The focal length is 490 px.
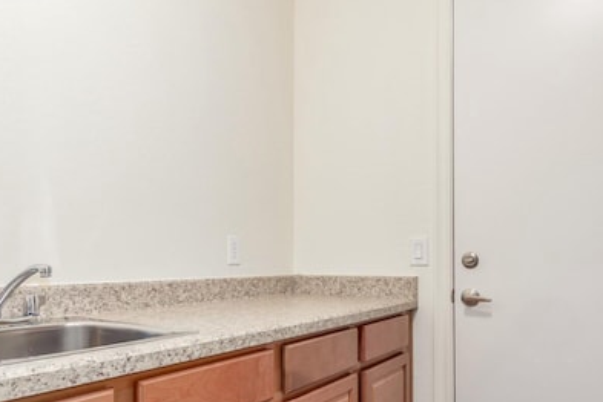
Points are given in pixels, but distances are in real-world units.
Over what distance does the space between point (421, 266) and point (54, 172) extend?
145cm

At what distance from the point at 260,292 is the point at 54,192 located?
1010 mm

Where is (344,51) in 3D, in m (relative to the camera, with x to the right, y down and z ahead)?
(0.19, -0.69, 2.42)

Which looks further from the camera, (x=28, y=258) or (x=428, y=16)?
(x=428, y=16)

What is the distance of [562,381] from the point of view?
183 cm

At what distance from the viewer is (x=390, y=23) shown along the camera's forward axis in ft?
7.57

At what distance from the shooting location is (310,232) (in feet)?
7.87

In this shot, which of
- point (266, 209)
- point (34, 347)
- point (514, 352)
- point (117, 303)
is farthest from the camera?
point (266, 209)

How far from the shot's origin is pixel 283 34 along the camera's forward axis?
2.50m

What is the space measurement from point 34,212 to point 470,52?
174 centimetres

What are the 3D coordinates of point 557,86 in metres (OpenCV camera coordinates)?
(0.92, -0.40, 1.95)

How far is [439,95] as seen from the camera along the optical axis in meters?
2.15

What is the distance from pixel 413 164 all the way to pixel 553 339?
0.85 m

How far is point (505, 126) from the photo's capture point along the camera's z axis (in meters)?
2.02

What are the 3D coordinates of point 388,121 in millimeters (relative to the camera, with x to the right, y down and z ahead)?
(372, -338, 2261)

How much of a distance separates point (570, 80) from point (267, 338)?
1.49 m

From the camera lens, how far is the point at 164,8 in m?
1.84

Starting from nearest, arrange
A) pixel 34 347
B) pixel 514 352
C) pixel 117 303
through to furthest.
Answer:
pixel 34 347, pixel 117 303, pixel 514 352

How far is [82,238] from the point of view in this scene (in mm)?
1452

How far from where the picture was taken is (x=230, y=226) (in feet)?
6.74

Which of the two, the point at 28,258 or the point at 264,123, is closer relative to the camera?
the point at 28,258

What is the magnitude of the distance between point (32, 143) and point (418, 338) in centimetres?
163
